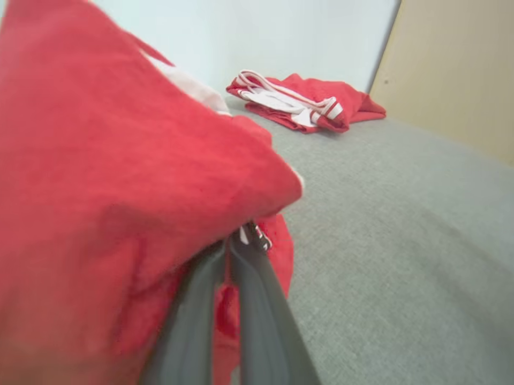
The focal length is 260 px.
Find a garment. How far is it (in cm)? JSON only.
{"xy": [311, 105], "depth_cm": 31.0}
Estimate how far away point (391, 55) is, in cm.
100.4
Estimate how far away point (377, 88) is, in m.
1.089
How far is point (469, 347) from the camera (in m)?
0.140
